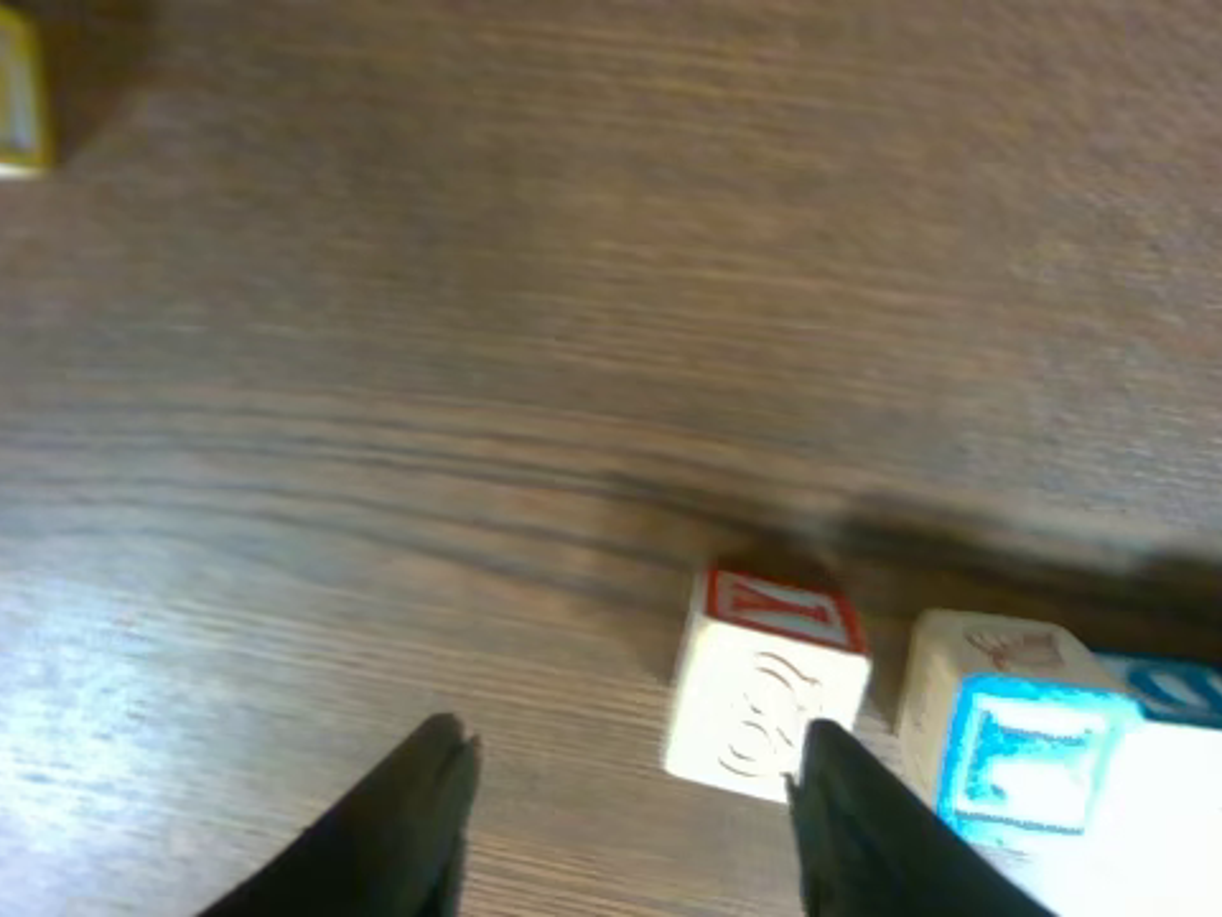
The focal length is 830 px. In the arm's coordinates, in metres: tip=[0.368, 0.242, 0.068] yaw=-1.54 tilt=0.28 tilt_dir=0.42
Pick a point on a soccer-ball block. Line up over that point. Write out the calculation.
Soccer-ball block: at (775, 658)
Going straight down, the gripper lands at: (669, 564)
Offset right in the picture ≈ 0.020 m
Offset up in the picture ≈ -0.008 m
Picture right, in the arm's axes = (cos(yaw), sin(yaw)) = (cos(-1.54), sin(-1.54)) = (0.031, -1.000)
Picture up, in the arm's axes = (-sin(yaw), cos(yaw)) = (1.000, 0.031)
Move = offset right × picture right + offset up × picture up = 0.020 × (0.031, -1.000) + (-0.008) × (1.000, 0.031) = (-0.007, -0.020) m
Goal = tip + move = (0.368, 0.242) + (-0.007, -0.020) = (0.361, 0.222) m
Distance to move = √((-0.007)² + (-0.020)²) = 0.021 m
Lined up to begin with (within 0.02 m)? 0.021 ≥ 0.02, so no
